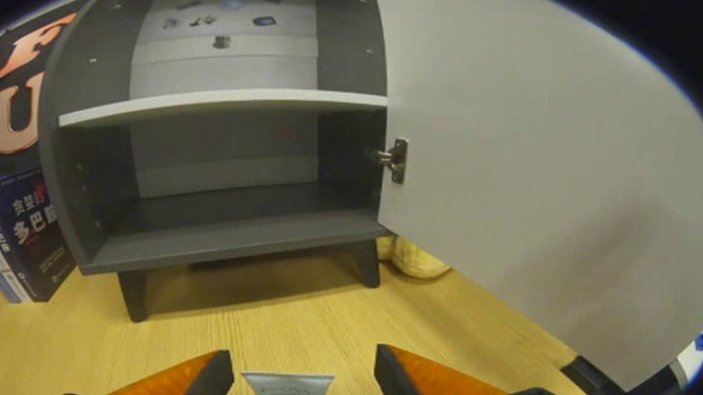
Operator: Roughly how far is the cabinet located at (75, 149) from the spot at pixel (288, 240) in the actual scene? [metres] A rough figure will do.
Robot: 0.29
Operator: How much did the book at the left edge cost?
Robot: The photo doesn't show what the book cost.
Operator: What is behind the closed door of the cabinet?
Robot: The door is actually open.
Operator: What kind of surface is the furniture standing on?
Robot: A light wood-grain surface.
